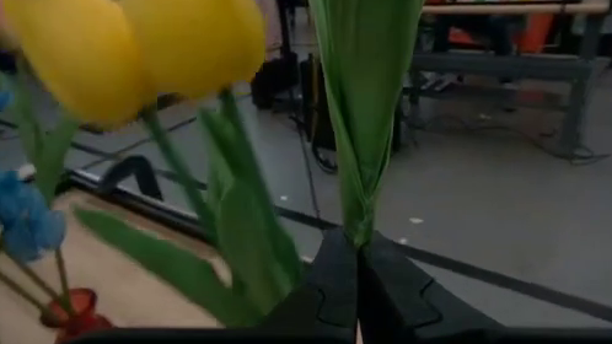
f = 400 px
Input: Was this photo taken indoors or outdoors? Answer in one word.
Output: Indoors
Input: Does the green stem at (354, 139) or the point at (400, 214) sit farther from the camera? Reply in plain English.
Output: The farther one is the point at (400, 214).
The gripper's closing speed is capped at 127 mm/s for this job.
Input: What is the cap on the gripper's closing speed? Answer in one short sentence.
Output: The closing speed is capped at 127 mm/s.
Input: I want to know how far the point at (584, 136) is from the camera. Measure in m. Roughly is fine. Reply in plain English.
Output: Estimated at 2.5 m.
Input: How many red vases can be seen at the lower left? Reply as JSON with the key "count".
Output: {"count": 1}
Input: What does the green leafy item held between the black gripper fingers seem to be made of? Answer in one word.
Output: Fabric
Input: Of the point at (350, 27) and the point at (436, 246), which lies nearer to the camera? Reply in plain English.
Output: Looks like the point at (350, 27).
